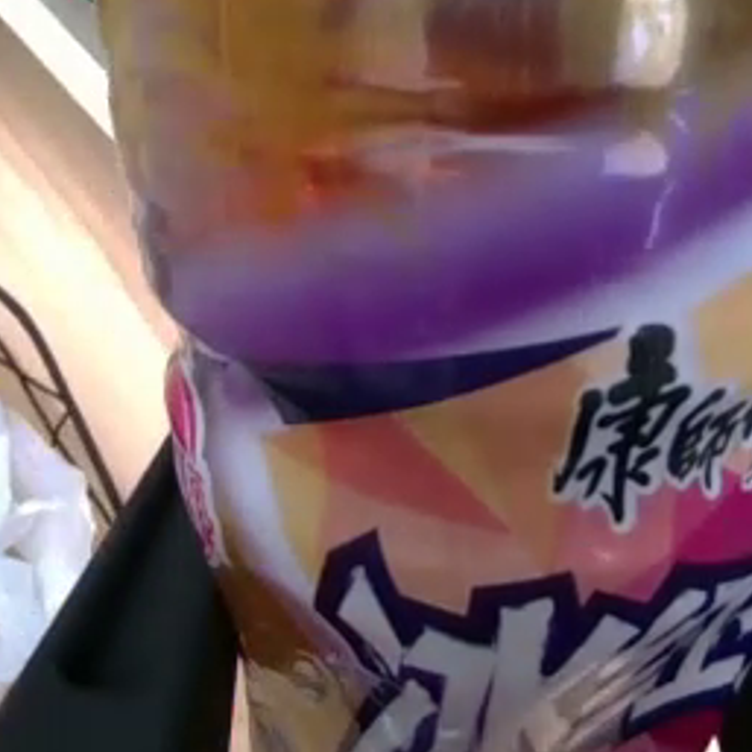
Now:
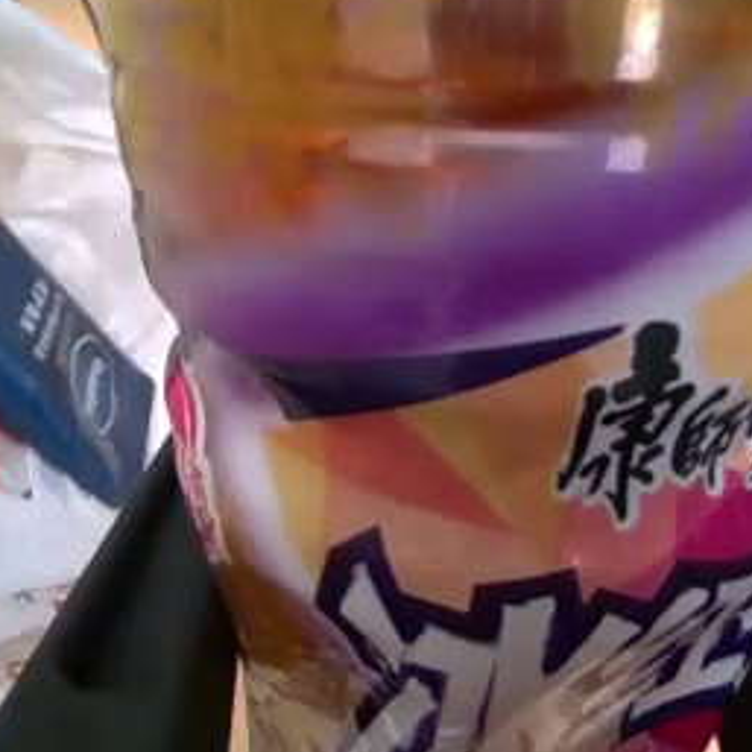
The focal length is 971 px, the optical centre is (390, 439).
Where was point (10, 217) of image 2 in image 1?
out of view
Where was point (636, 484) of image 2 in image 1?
on the gripper
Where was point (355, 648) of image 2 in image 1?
on the gripper
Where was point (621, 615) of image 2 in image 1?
on the gripper
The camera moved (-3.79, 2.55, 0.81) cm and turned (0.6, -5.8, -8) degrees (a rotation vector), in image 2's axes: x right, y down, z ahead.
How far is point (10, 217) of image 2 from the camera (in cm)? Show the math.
In image 1: out of view, so can't triangulate
Depth ≈ 37.7 cm
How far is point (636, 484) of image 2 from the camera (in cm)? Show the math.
In image 1: it moves with the camera, so can't triangulate
Depth ≈ 7.0 cm
